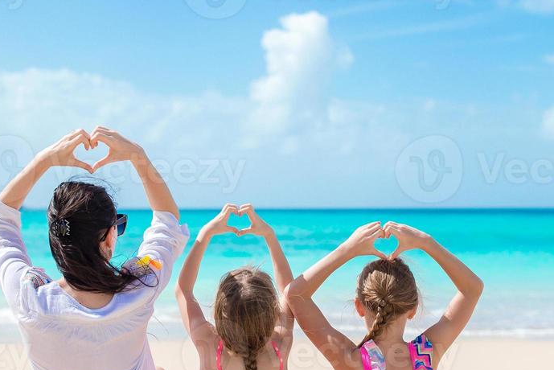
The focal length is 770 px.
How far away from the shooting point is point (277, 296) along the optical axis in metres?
3.75

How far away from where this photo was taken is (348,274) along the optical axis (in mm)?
15887

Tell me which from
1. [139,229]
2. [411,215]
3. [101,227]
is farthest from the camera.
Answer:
[411,215]

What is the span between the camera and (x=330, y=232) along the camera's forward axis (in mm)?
35025

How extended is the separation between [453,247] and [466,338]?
19487 mm

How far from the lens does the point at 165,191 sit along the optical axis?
371 centimetres

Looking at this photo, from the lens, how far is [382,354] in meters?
3.83

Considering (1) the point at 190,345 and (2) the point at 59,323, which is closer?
(2) the point at 59,323

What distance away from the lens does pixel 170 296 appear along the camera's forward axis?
13157 millimetres

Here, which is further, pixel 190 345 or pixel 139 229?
pixel 139 229

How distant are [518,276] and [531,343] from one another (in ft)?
32.4

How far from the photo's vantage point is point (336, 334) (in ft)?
12.3

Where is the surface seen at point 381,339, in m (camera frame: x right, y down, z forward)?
(0.52, 0.78, 3.84)

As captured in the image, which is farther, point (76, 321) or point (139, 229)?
point (139, 229)

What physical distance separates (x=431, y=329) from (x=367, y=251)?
671 millimetres

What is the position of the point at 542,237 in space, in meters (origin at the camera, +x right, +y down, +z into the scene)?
(11.55, 2.31, 33.53)

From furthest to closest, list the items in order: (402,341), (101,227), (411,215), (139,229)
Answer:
(411,215)
(139,229)
(402,341)
(101,227)

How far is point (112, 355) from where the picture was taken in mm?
3385

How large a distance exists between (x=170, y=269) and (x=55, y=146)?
762mm

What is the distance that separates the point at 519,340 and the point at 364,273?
20.4 ft

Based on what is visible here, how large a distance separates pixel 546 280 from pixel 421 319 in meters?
7.35

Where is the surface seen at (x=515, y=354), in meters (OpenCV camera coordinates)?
(2.63, 1.87, 8.45)

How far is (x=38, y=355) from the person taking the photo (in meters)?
3.37
